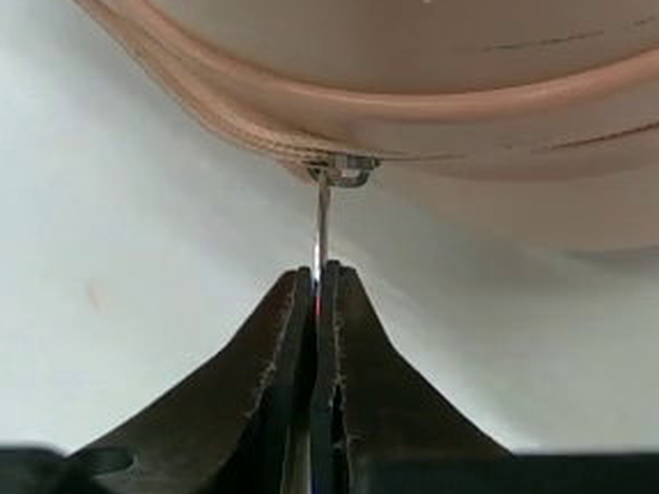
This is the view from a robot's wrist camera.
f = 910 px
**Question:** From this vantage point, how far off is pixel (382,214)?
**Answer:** 280 millimetres

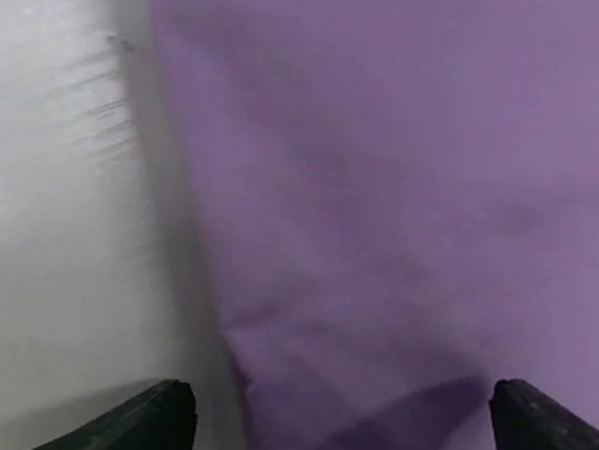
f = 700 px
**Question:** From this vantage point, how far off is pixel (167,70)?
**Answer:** 133 millimetres

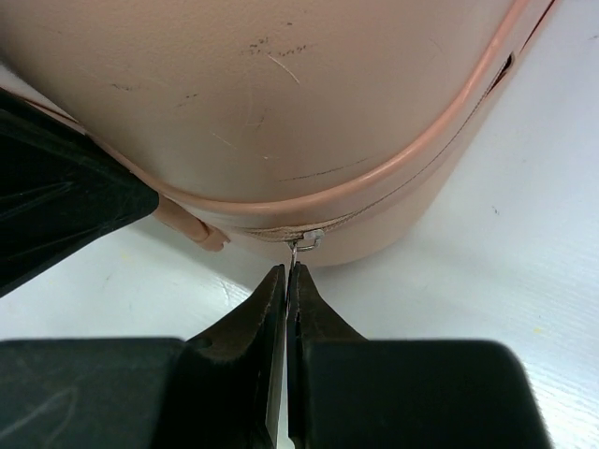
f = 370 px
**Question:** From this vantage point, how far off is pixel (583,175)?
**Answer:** 225 millimetres

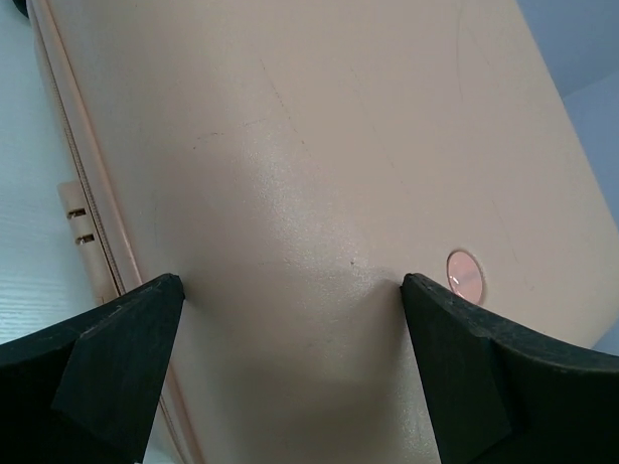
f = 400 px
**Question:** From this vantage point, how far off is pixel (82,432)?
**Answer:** 82 millimetres

